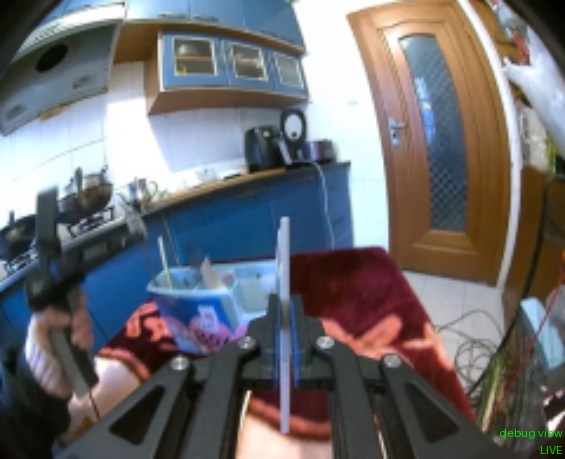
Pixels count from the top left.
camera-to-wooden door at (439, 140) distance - 96.1 centimetres
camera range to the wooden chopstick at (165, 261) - 30.3 centimetres
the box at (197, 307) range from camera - 22.9 centimetres
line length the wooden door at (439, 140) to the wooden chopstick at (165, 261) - 141.2 centimetres
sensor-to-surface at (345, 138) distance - 140.7 centimetres
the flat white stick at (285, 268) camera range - 13.2 centimetres
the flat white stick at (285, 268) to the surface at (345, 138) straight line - 150.7 centimetres
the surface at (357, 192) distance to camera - 148.6 centimetres
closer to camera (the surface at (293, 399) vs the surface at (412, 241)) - The surface at (293, 399)
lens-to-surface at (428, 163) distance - 106.0 centimetres
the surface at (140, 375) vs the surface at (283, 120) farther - The surface at (283, 120)
